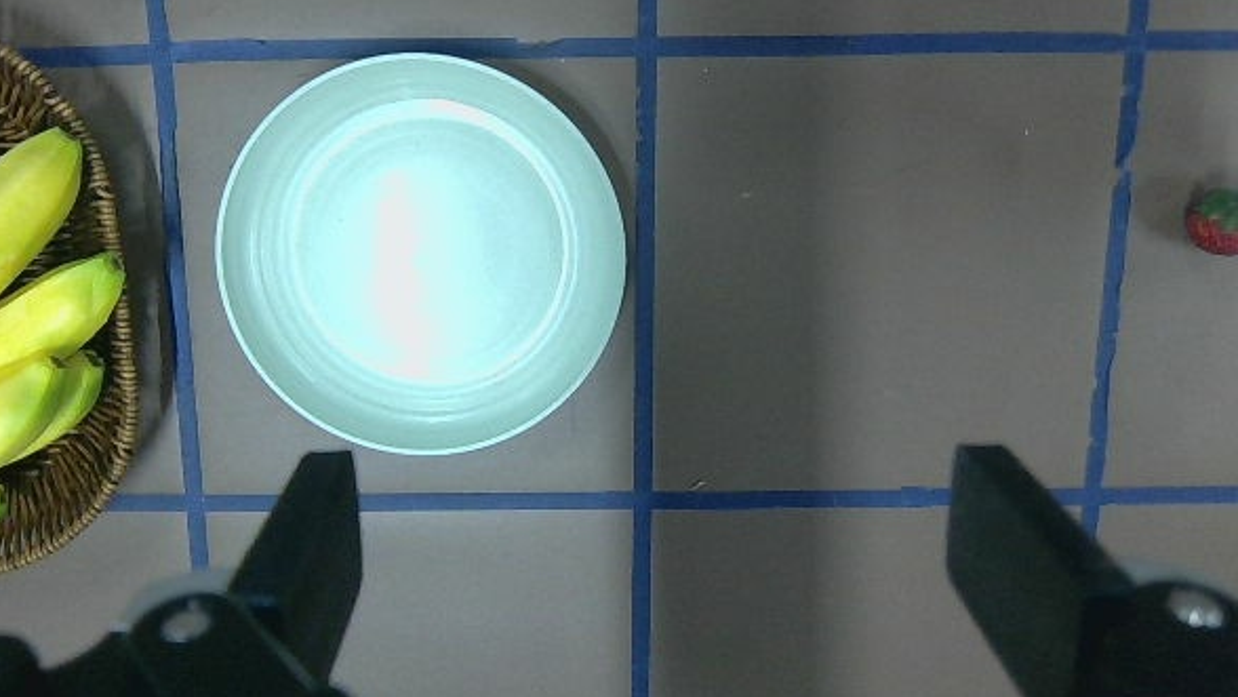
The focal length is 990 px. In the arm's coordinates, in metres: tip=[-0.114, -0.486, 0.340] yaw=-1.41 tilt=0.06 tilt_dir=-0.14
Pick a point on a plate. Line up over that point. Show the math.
Plate: at (422, 241)
Going straight down, the gripper lands at: (609, 210)
Offset right in the picture ≈ -0.094 m
Offset up in the picture ≈ -0.016 m
Picture right, in the arm's axes = (cos(yaw), sin(yaw)) = (cos(-1.41), sin(-1.41)) = (0.160, -0.987)
Picture up, in the arm's axes = (-sin(yaw), cos(yaw)) = (0.987, 0.160)
Move = offset right × picture right + offset up × picture up = -0.094 × (0.160, -0.987) + (-0.016) × (0.987, 0.160) = (-0.031, 0.090) m
Goal = tip + move = (-0.114, -0.486) + (-0.031, 0.090) = (-0.145, -0.396) m
Length of the move = √((-0.031)² + 0.090²) = 0.095 m
Already lined up (within 0.02 m)? 0.095 ≥ 0.02, so no
